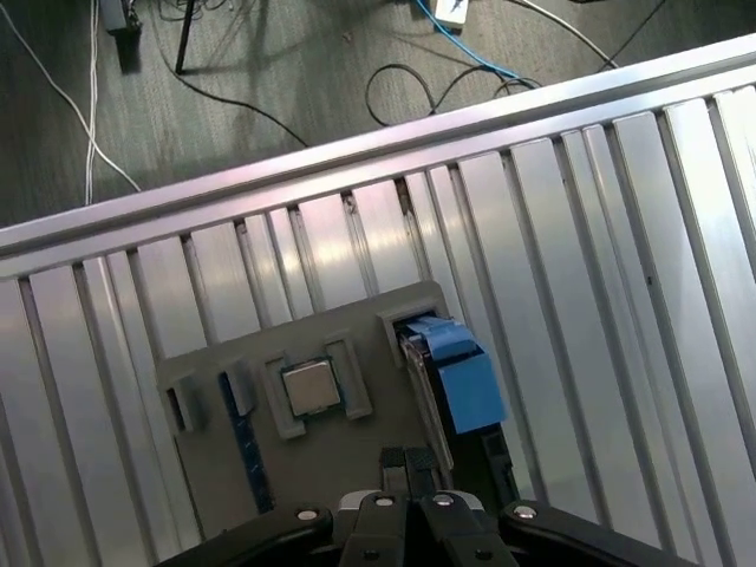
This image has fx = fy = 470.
Operator: Does a 0.5 in opening suffice to grasp the object at [310, 388] across its width?
Robot: no
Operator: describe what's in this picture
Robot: A wrist camera looks down past a black gripper at a grey holder with a square metal-topped chip, a dark blue strip and a part with a blue tab, on a grooved metal table with cables on the floor behind it.
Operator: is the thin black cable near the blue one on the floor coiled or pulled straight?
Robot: It's lying in loose loops.
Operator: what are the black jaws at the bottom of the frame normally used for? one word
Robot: Gripping
